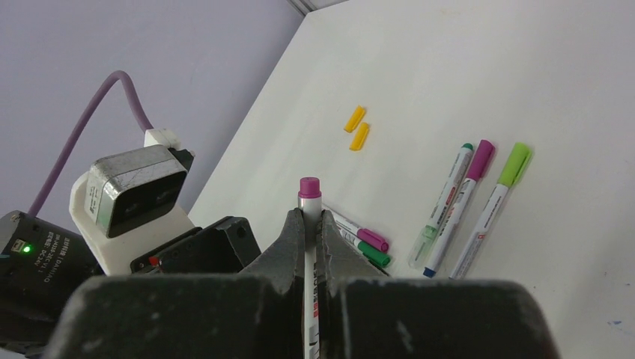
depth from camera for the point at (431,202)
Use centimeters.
About 32.7 centimeters
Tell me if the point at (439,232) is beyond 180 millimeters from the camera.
Yes
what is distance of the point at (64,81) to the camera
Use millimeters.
About 609 millimeters
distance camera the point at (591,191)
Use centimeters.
About 23.7 centimeters
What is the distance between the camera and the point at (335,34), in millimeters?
About 645 millimeters
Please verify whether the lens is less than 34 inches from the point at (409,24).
Yes
